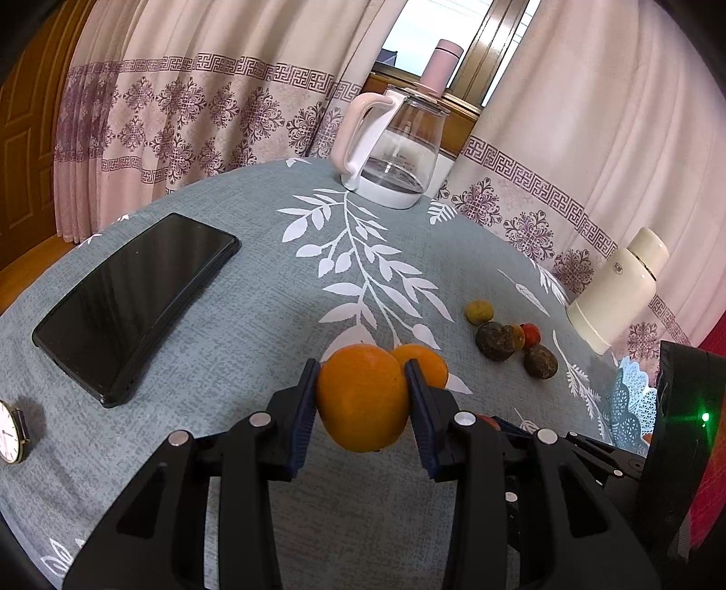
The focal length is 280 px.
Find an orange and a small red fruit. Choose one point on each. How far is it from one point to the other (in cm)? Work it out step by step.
Orange: at (361, 396), depth ≈ 9.3 cm
Small red fruit: at (533, 336), depth ≈ 26.6 cm
Offset in the image plane ≈ 19.2 cm
Depth offset = 26.6 - 9.3 = 17.3 cm
Distance = sqrt(offset in the image plane^2 + depth offset^2) = sqrt(19.2^2 + 17.3^2) = 25.8 cm
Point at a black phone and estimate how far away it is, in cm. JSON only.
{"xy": [162, 261], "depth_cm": 15.7}
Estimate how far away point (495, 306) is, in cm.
31.1
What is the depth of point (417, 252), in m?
0.33
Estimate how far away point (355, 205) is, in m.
0.37
